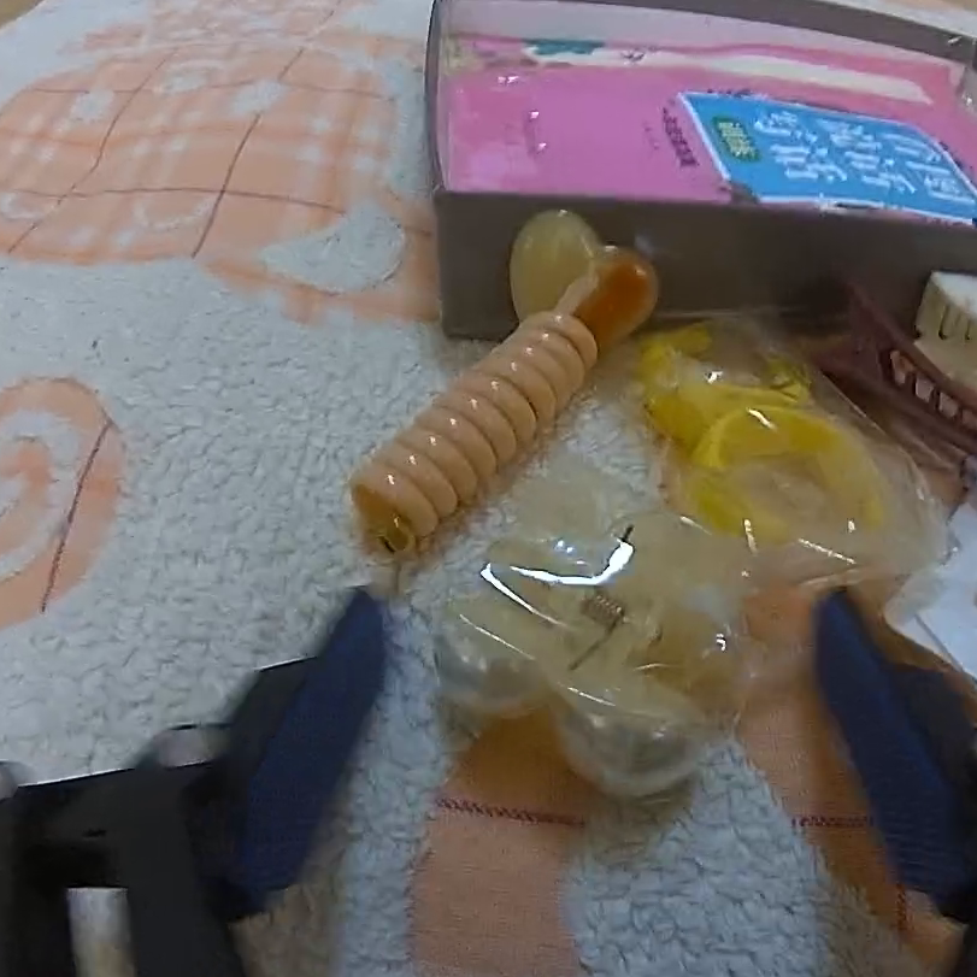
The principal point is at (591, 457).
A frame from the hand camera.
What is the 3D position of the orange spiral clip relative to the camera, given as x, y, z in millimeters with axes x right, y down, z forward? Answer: [-18, -2, 138]
